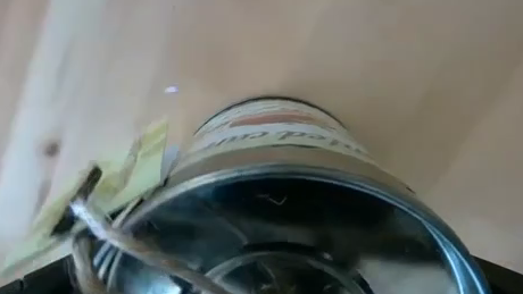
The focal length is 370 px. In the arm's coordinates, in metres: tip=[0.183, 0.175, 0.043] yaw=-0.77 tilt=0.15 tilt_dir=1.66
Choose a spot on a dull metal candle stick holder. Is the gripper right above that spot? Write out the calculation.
Dull metal candle stick holder: pixel (301, 260)
Going straight down, the gripper lands at: (269, 259)
Error right in the image ≈ 0.007 m
Error up in the image ≈ 0.017 m
Image right, in the arm's axes = (cos(yaw), sin(yaw)) = (cos(-0.77), sin(-0.77)) = (0.718, -0.696)
Image up, in the arm's axes = (-sin(yaw), cos(yaw)) = (0.696, 0.718)
Move = error right × image right + error up × image up = 0.007 × (0.718, -0.696) + 0.017 × (0.696, 0.718) = (0.017, 0.007) m
Target = tip + move = (0.183, 0.175) + (0.017, 0.007) = (0.200, 0.182) m
Distance to move = √(0.017² + 0.007²) = 0.018 m
Lined up (within 0.02 m)? 0.018 < 0.02, so yes
